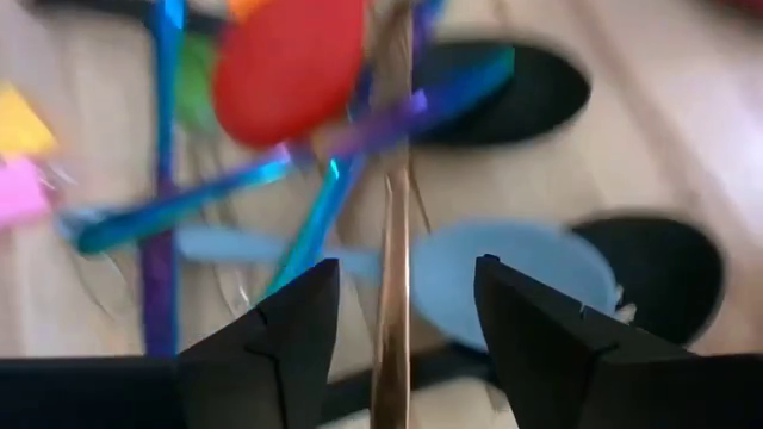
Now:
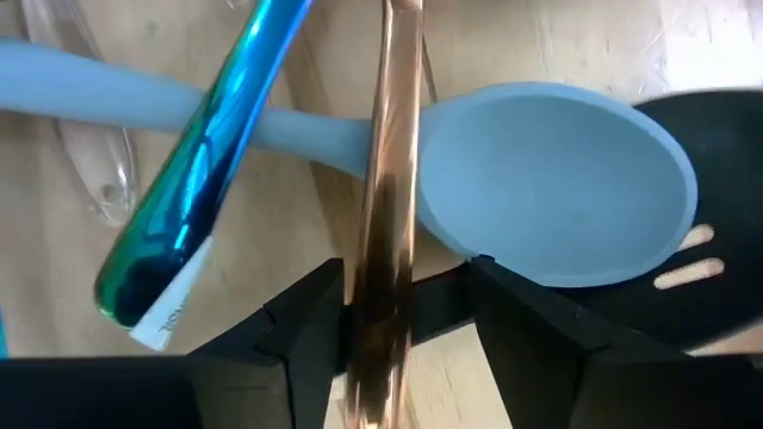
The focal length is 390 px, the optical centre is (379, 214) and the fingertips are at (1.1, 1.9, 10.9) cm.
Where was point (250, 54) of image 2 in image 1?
[313, 223]
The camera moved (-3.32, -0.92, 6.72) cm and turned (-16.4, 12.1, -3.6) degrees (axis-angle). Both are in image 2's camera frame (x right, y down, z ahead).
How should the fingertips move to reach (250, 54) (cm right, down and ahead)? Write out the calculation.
In image 1: (313, 223)
Lens distortion: small
With the camera's turn undone = (313, 223) rotated by (16.4, -12.1, 3.6) degrees = (222, 98)
Disparity in y = 98 − 54 = 44 px
Pixels from centre = 98 − 214 = -116 px
Depth = (focal length × move down − pixels from centre × move ahead) / disparity = (390 × (-0.92) − (-116) × 6.72) / 44 = (-358.8 − (-779.52)) / 44 = 420.72 / 44 = 9.6 cm
Right of the camera = (x − centre x) × depth / focal length = (250 − 379) × 9.6 / 390 = -3.2 cm
Down from the camera = (y − centre y) × depth / focal length = (54 − 214) × 9.6 / 390 = -3.9 cm
From the fingertips = (right, down, depth) − fingertips = (-3.2, -3.9, 9.6) − (1.1, 1.9, 10.9) = (-4.3, -5.8, -1.3) cm
If I closed now, would that point be between the fingertips? no
